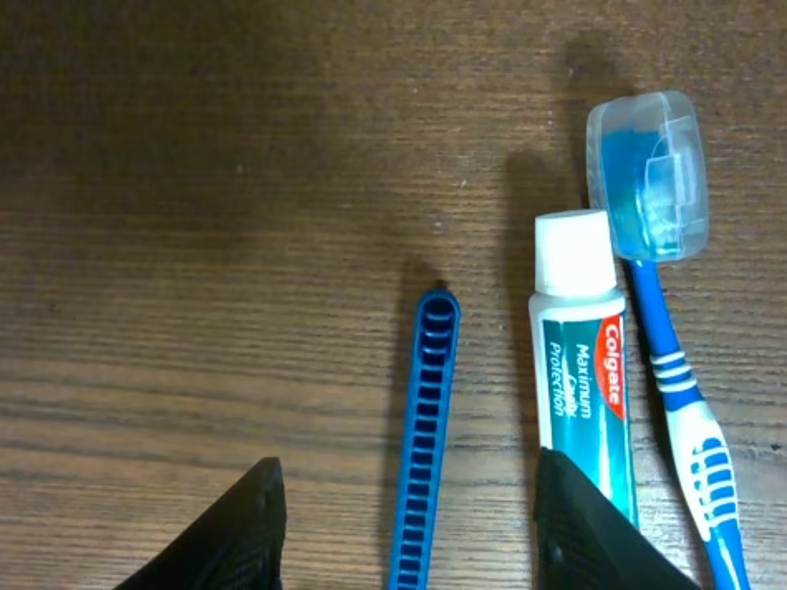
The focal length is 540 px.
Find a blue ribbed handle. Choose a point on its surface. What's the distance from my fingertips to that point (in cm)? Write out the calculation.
Where the fingertips would meet: pixel (388, 487), depth: about 9.5 cm
Blue ribbed handle: pixel (436, 332), depth: about 13.5 cm
Ahead = object depth - fingertip depth = 13.5 - 9.5 = 4.0 cm
Right of the fingertips: about 1.2 cm
Down from the fingertips: about -2.4 cm
Total distance = sqrt(ahead^2 + right^2 + down^2) = sqrt(4.0^2 + 1.2^2 + (-2.4)^2) = 4.8 cm
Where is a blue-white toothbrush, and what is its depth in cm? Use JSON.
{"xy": [646, 173], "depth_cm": 11.4}
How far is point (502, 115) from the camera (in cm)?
13.4
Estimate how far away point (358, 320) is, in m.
0.144
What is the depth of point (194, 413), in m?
0.150
